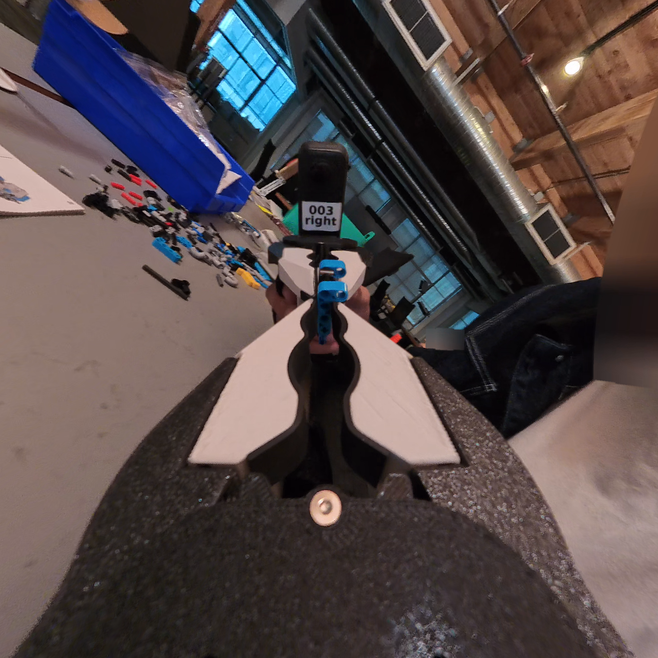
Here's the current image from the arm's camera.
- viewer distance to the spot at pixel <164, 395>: 0.19 metres.
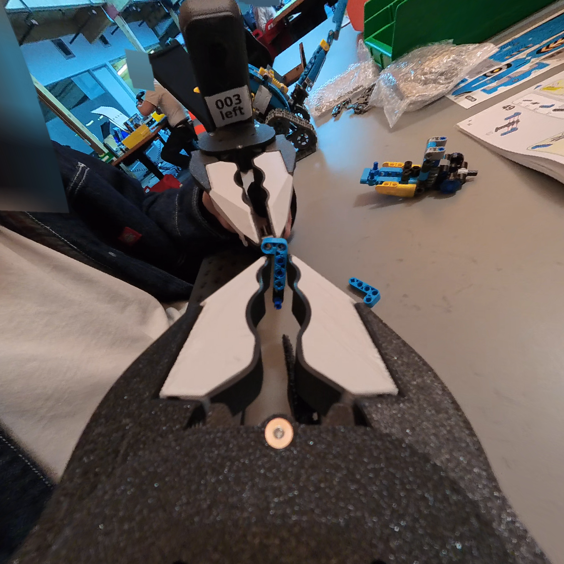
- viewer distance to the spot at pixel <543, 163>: 0.19 metres.
